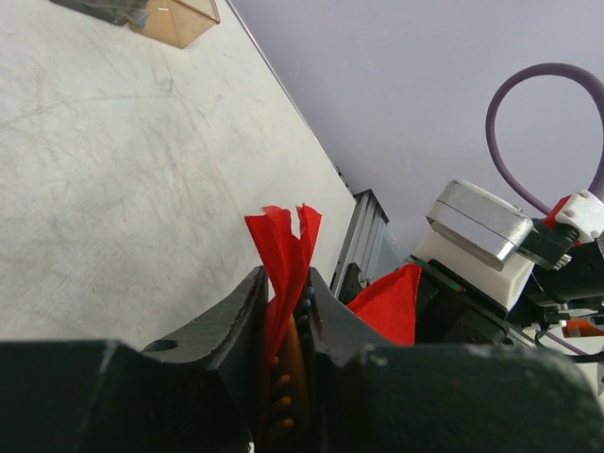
Prompt: I want to know how far the surface at (159, 183) is from the surface at (140, 345). Report lengths in cm.
Response: Approximately 16.0 centimeters.

Prompt: Which one's further back, the surface at (435, 321) or the surface at (366, 226)?
Response: I think the surface at (366, 226).

Prompt: Depth-wise, the surface at (140, 345) or the surface at (159, 183): which comes first?
Response: It's the surface at (140, 345).

Prompt: Give me the range from the camera to the surface at (77, 233). Report lengths in cm.
Response: 30.3 centimeters or so.

Prompt: From the camera, how far is the surface at (371, 103)? Report lengths in cm.
Response: The camera is 66.7 centimeters from the surface at (371, 103).

Prompt: I want to know how far the surface at (295, 56) is from the camera. Report lengths in cm.
Response: It's roughly 65.3 centimeters from the lens.

